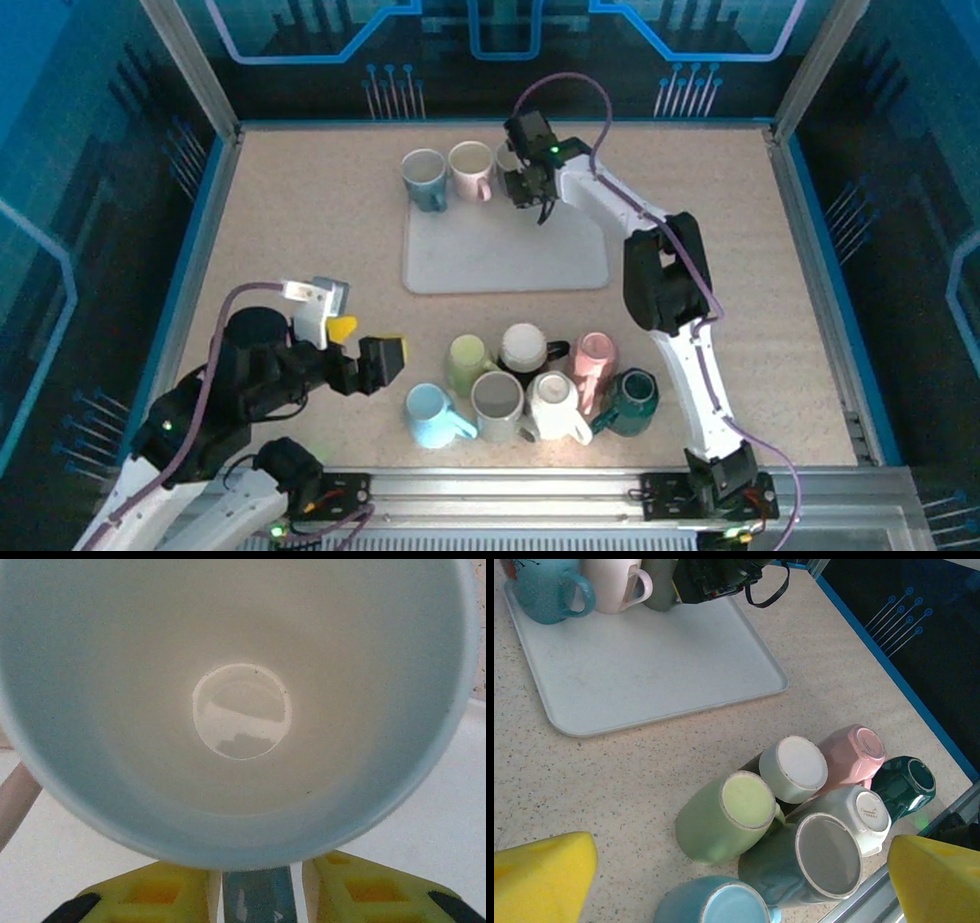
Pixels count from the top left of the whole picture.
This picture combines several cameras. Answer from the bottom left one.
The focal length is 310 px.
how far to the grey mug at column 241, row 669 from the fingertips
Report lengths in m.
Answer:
~0.086 m.
